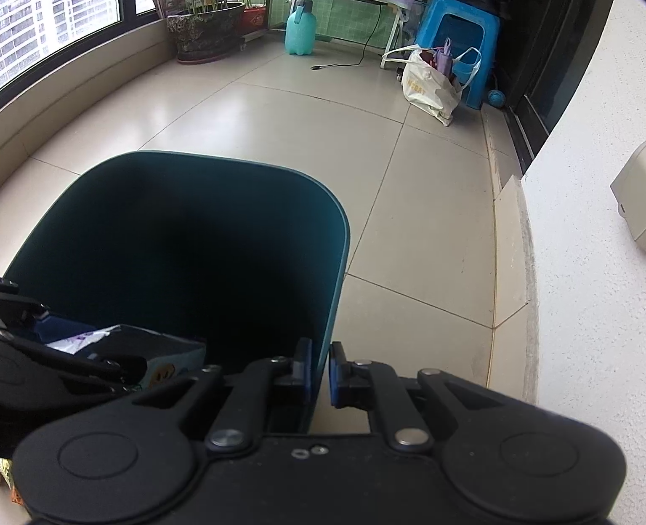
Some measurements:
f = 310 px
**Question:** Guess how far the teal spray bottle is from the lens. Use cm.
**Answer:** About 99.2 centimetres.

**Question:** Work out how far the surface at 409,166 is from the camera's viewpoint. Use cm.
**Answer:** I'd estimate 70.5 centimetres.

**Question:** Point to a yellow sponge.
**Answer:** I can't tell, because I don't see any yellow sponge.

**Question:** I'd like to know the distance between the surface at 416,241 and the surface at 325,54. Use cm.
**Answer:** Estimated: 106.3 centimetres.

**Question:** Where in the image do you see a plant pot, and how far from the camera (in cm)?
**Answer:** 205,29, 89.1 centimetres

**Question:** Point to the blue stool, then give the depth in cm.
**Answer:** 458,33, 84.1 centimetres

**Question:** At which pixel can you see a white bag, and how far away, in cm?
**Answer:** 428,87, 83.4 centimetres

